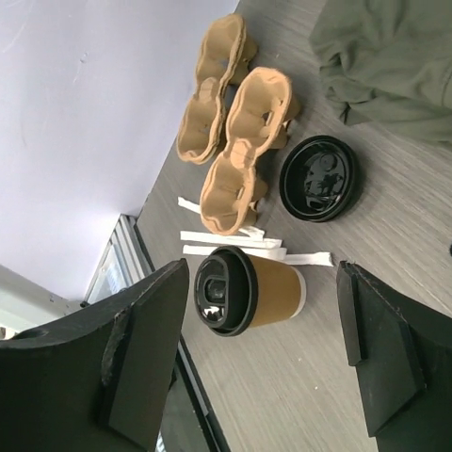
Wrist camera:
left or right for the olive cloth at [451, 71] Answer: right
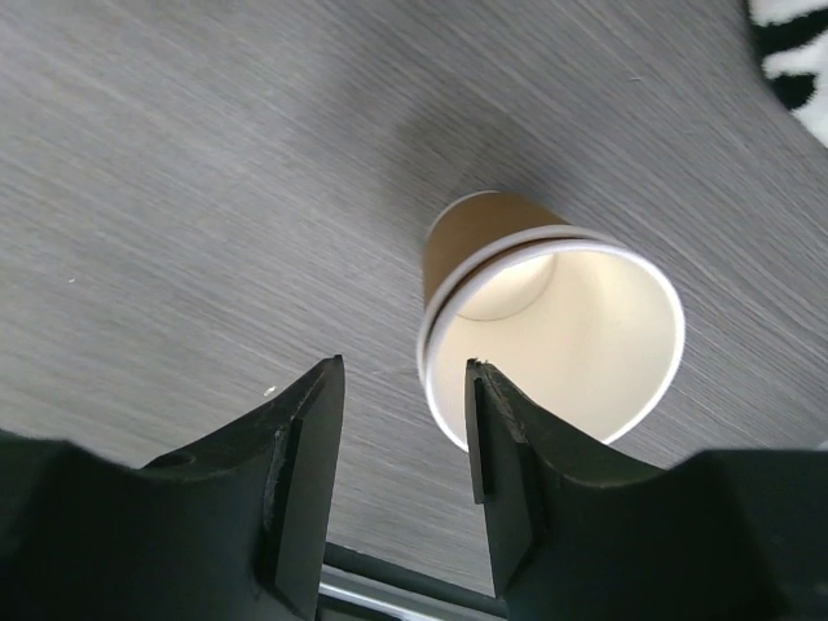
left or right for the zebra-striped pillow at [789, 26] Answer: right
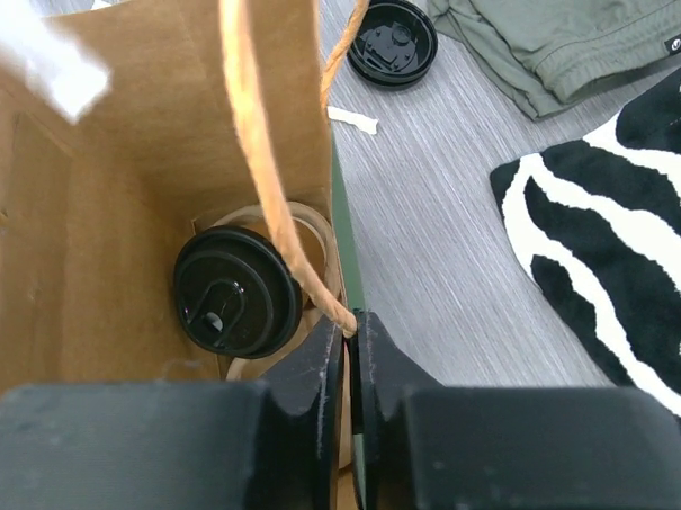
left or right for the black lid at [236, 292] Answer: left
